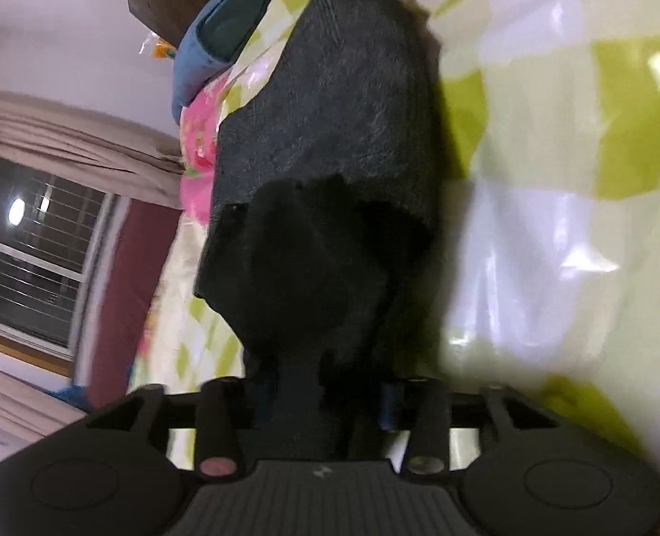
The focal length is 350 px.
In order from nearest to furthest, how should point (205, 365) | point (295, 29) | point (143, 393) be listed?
point (143, 393) → point (295, 29) → point (205, 365)

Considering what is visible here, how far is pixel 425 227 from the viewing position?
0.132m

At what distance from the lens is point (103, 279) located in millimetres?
1869

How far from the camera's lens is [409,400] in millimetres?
92

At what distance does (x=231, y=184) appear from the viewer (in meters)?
0.267

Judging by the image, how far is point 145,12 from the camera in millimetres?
796

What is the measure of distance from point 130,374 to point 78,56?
197.3 centimetres

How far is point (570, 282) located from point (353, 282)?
0.071 metres

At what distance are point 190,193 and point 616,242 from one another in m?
0.773

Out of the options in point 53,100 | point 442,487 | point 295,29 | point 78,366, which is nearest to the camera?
point 442,487

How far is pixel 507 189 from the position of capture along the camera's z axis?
11.3 centimetres

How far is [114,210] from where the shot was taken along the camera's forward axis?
1821 millimetres

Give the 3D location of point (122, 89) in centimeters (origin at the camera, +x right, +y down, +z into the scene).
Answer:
(-120.2, -106.1, 162.0)

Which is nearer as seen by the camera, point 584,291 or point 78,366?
point 584,291

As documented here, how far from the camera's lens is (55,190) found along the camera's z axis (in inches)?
68.81

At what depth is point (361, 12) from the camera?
0.583 ft

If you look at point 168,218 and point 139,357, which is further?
point 168,218

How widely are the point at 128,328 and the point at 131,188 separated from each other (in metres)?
0.835

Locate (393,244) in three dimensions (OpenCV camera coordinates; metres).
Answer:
(0.023, -0.008, 0.128)

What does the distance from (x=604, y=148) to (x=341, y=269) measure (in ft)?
0.310

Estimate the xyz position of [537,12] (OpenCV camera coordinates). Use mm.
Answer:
(83, -100, 93)

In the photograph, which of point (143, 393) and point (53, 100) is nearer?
point (143, 393)

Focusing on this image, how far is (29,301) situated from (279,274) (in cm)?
270.2
